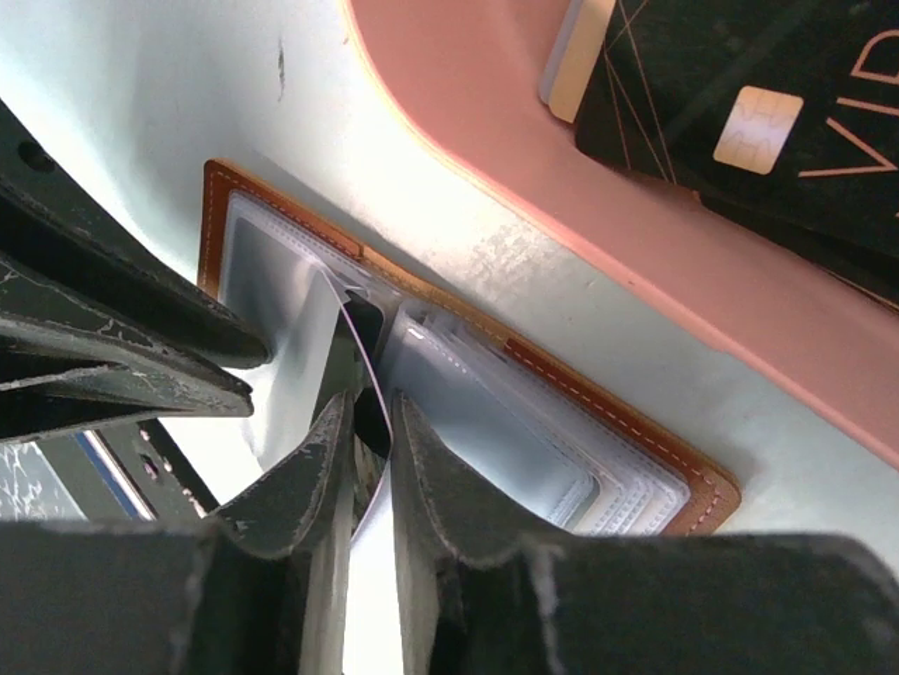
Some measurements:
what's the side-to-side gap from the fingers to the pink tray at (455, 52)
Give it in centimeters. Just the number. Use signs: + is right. 1.4
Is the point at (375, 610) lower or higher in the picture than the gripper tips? lower
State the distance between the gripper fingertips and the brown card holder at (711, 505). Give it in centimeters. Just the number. 7.6
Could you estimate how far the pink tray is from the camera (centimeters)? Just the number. 10.1
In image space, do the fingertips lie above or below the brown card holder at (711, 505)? above
